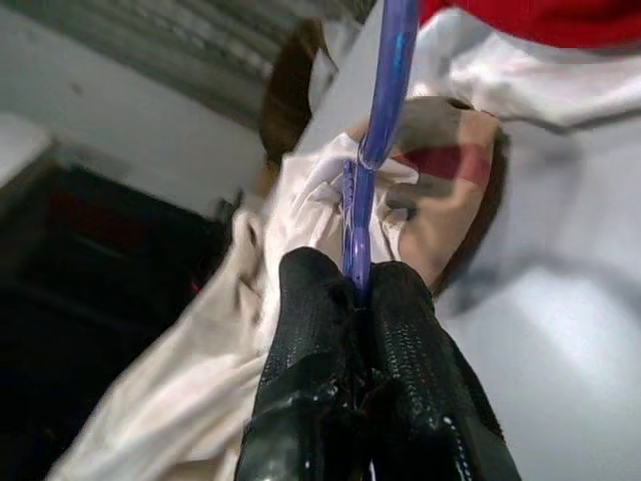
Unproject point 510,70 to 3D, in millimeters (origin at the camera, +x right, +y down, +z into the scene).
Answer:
(96, -85, 200)

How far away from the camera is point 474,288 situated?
189 mm

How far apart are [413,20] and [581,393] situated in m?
0.129

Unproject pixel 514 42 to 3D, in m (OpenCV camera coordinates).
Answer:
(0.099, -0.100, 0.202)

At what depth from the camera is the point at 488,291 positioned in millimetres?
181

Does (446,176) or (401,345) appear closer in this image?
(401,345)

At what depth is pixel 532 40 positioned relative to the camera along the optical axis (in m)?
0.183

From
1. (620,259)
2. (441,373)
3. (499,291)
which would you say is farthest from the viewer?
(499,291)

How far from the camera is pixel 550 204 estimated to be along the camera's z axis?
0.169 metres

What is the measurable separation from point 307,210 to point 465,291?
13.0 cm

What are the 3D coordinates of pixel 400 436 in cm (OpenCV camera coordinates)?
(1.2, 2.8, 5.8)

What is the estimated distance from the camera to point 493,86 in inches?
8.17

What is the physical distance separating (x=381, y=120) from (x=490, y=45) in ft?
0.613

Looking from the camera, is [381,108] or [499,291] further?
[499,291]

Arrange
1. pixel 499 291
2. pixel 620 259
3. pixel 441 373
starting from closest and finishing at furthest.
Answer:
pixel 441 373 < pixel 620 259 < pixel 499 291

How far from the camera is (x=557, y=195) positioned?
16.7 cm

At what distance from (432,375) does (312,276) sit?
3.0 cm

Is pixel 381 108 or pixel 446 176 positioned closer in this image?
pixel 381 108

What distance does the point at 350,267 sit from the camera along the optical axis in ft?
0.302

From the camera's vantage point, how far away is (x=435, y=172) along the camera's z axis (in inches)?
7.87

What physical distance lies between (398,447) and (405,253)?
0.140 metres

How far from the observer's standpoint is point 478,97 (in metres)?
0.221

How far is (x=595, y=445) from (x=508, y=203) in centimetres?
10.6
